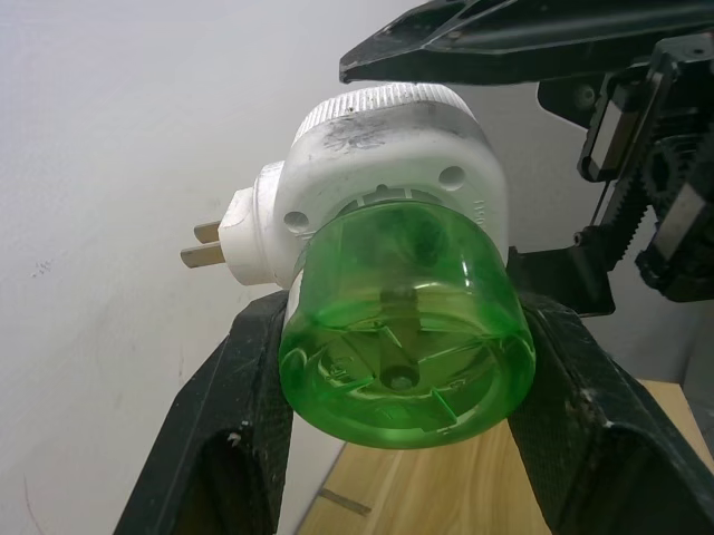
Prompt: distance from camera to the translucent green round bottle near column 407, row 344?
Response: Roughly 0.067 meters.

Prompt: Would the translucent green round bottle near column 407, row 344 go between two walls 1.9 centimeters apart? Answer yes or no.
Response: no

